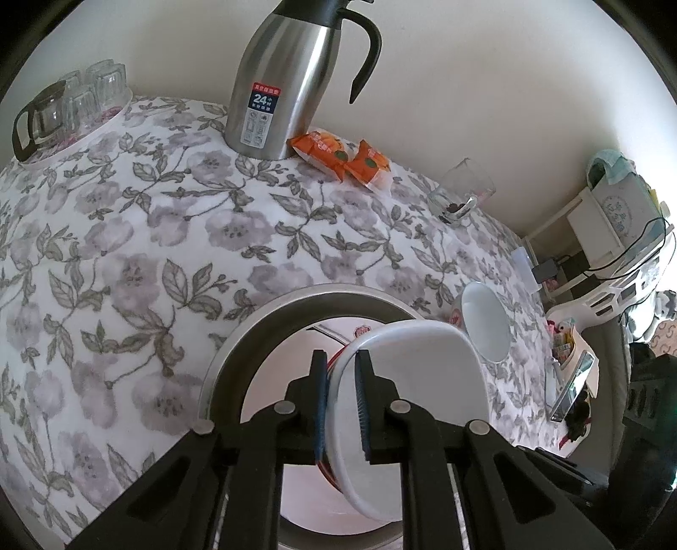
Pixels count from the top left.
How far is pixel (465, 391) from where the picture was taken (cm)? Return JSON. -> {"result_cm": 14.5}
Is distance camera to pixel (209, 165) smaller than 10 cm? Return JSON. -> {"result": false}
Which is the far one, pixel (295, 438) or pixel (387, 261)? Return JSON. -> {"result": "pixel (387, 261)"}
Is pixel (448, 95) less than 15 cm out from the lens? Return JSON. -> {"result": false}
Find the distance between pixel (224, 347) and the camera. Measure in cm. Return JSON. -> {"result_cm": 15.8}
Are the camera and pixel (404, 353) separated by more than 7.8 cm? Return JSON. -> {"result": true}
